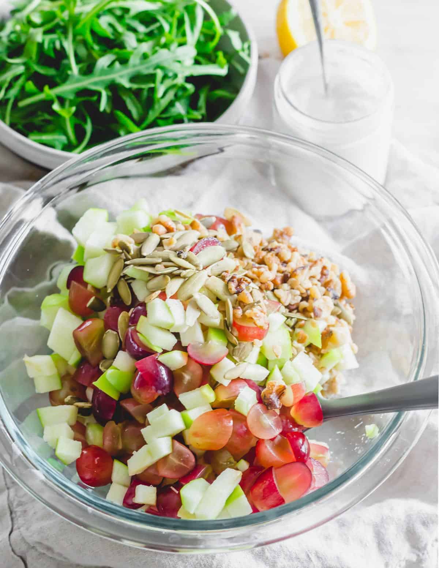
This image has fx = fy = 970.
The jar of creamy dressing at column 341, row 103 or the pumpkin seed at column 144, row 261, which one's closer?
Comparing the pumpkin seed at column 144, row 261 and the jar of creamy dressing at column 341, row 103, the smaller distance from the camera belongs to the pumpkin seed.
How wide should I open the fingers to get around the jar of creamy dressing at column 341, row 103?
Side to side, the width of the jar of creamy dressing at column 341, row 103 is about 6.4 cm.
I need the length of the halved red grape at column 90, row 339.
At its longest, the halved red grape at column 90, row 339 measures roughly 2.2 cm.
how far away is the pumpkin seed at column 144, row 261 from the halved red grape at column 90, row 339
The halved red grape at column 90, row 339 and the pumpkin seed at column 144, row 261 are 4.5 cm apart.
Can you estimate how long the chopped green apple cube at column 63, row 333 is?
The overall length of the chopped green apple cube at column 63, row 333 works out to 2.3 cm.
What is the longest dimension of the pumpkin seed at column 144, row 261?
Measured end to end, the pumpkin seed at column 144, row 261 is approximately 1.6 cm.
